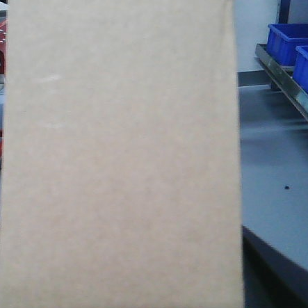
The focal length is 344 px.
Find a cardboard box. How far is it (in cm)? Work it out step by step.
Location: (120, 154)
Edge pixels: (2, 161), (239, 161)
Size in the image = 239 - 2 = 237 px
Actual size ≈ 5.0 cm
Depth = focal length × actual size / size in the image = 344 × 5.0 / 237 = 7.3 cm
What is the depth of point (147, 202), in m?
0.069
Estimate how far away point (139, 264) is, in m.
0.070
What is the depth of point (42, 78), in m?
0.073
